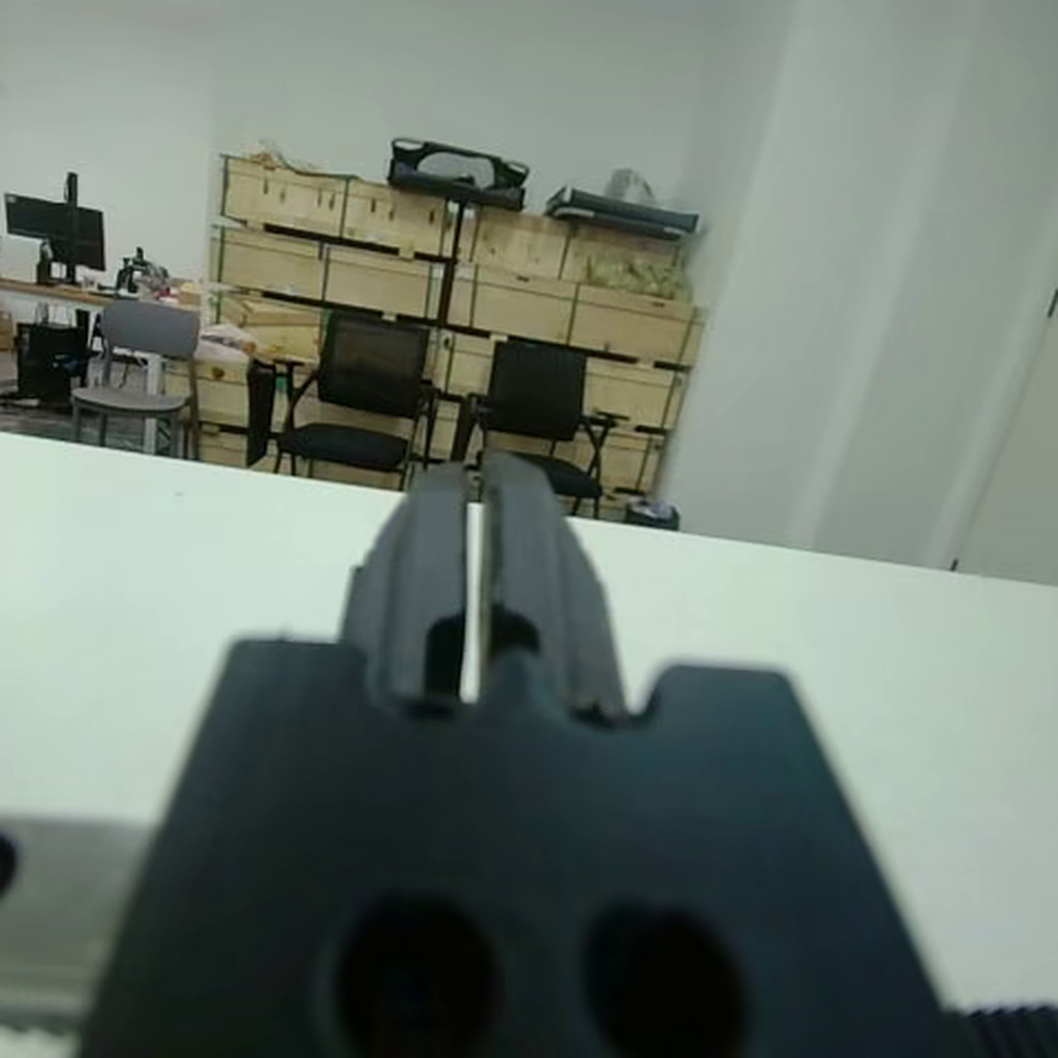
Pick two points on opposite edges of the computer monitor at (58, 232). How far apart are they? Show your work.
True size ≈ 42.6 cm
Opposite edges: (7, 222), (102, 241)
Apparent size = √((102 − 7)² + (241 − 222)²) = 97 px
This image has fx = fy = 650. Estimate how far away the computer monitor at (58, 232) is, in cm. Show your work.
Depth = focal length × true size ÷ apparent size = 650 × 42.6 ÷ 97 = 285.5 cm
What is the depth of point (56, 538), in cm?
42.1
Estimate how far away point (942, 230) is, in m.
2.33
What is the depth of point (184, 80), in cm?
326.2
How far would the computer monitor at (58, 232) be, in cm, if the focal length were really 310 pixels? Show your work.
Depth = focal length × true size ÷ apparent size = 310 × 42.6 ÷ 97 = 136.1 cm
